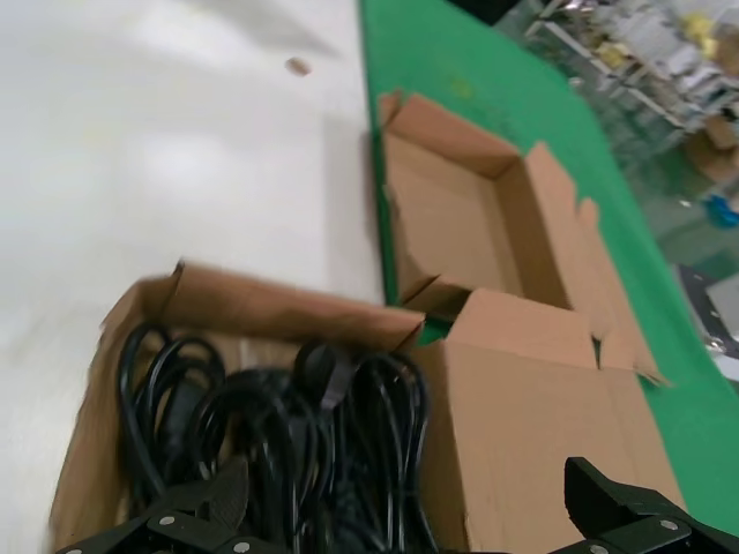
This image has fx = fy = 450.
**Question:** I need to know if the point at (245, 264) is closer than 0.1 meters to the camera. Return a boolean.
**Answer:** False

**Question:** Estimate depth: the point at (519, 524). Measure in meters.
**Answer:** 0.294

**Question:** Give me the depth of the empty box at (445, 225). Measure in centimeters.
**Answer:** 49.6

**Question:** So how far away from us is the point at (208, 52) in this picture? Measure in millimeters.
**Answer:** 448

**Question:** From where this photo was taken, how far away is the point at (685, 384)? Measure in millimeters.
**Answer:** 598

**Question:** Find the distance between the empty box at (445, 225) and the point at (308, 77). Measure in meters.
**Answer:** 0.229

